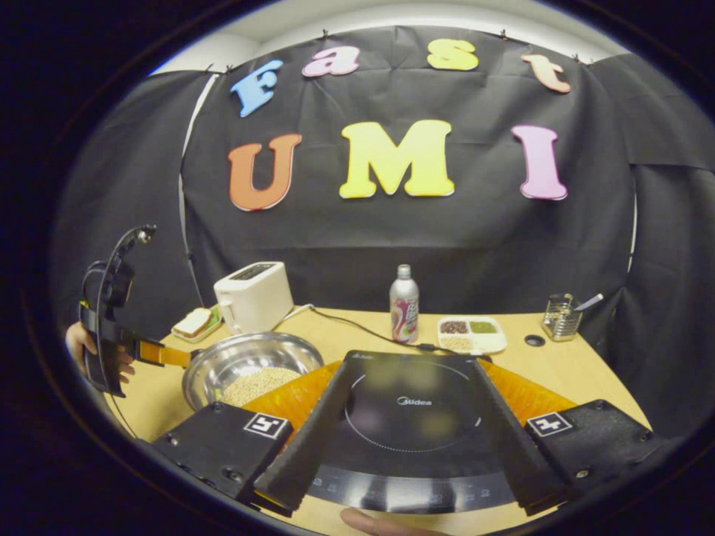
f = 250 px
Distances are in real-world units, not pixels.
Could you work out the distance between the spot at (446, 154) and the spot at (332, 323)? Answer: Approximately 27.1in
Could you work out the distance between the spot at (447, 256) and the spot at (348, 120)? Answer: Approximately 25.0in
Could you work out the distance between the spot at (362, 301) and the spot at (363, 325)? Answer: Approximately 8.4in
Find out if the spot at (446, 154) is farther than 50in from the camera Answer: No
